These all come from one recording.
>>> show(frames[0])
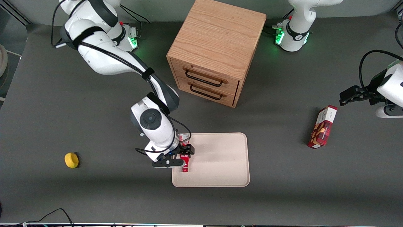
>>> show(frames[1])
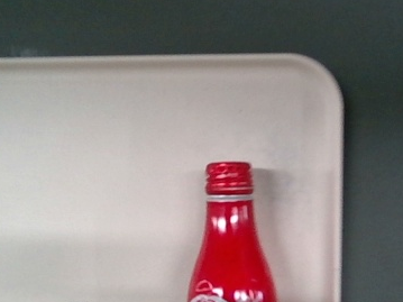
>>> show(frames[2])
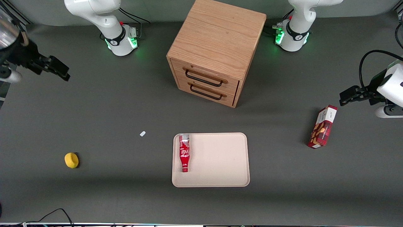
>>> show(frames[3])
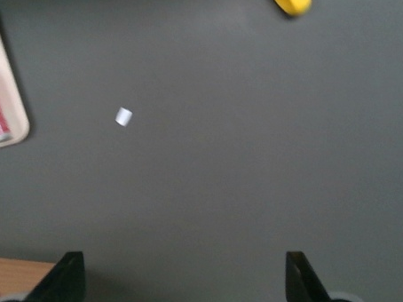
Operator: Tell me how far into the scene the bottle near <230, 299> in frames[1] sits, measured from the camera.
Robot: around 0.236 metres
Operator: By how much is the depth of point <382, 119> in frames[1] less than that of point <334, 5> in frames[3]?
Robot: 0.359 metres
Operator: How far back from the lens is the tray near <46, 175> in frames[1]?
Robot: around 0.316 metres
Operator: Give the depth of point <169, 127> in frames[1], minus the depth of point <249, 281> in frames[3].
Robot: -0.408 metres
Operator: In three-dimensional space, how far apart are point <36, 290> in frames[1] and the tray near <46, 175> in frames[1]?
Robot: around 0.080 metres
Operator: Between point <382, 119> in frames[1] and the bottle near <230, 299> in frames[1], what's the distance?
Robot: around 0.150 metres
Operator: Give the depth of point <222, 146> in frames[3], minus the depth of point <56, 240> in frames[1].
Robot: 0.354 metres
